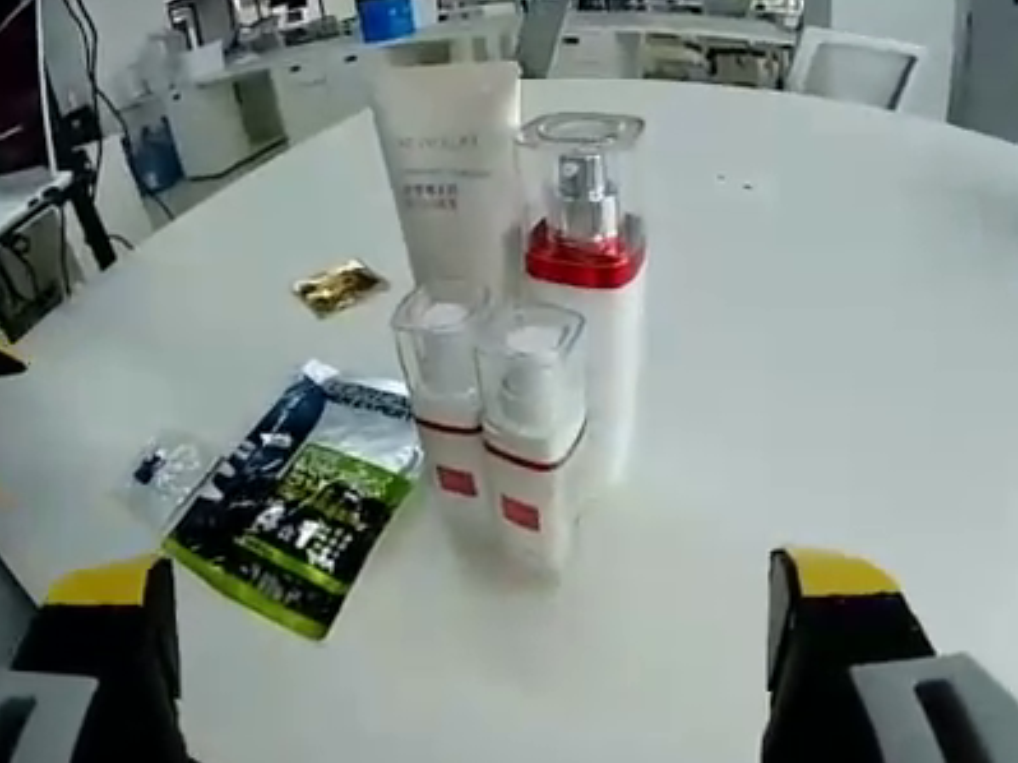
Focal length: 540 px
Using a camera frame where z increases straight out from the lens, is the z value of the green packet at x=292, y=509 larger than that of the gold packet at x=350, y=284? -> No.
Suppose you stand behind the camera facing the same way. Which shoulder, right or left, is the green packet at x=292, y=509 closer to? -> Left.
Trimming the picture strip by strip from its bottom, does the green packet at x=292, y=509 survive longer than the gold packet at x=350, y=284? -> No.
In pixel coordinates with the origin at the top-left and y increasing downward, which has the smaller y value: the gold packet at x=350, y=284 or the green packet at x=292, y=509? -> The gold packet.
